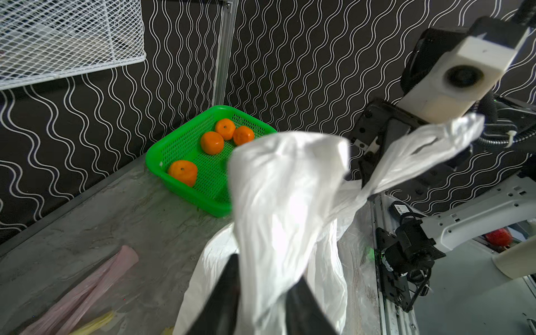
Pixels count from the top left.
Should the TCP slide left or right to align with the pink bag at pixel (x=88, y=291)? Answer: left
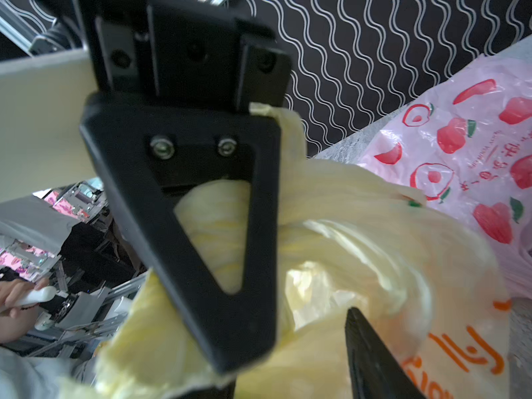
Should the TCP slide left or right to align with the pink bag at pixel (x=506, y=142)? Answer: right
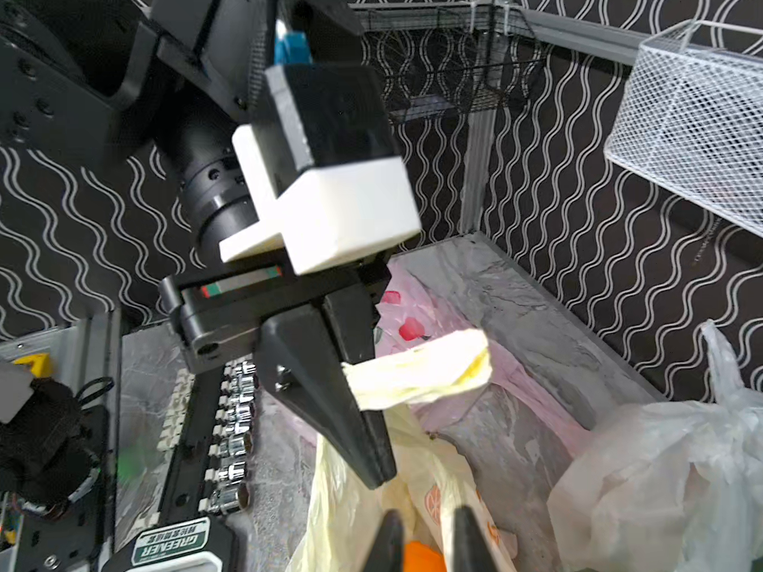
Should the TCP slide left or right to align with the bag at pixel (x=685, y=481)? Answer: right
